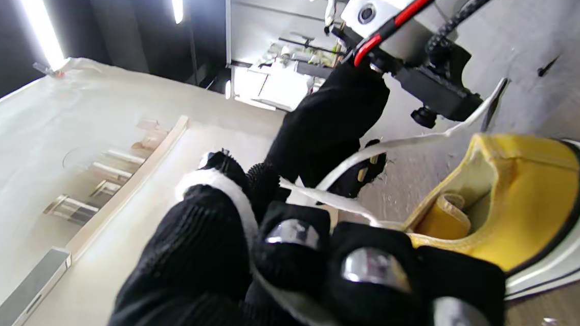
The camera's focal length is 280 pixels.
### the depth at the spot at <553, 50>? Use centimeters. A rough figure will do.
Roughly 18 cm

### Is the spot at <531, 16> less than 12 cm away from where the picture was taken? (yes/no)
No

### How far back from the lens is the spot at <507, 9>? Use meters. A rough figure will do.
Roughly 0.24 m

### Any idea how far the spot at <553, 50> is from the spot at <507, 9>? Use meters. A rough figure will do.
Roughly 0.08 m

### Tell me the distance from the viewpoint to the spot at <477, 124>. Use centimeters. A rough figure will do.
Roughly 24 cm

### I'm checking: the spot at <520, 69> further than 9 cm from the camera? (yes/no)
Yes

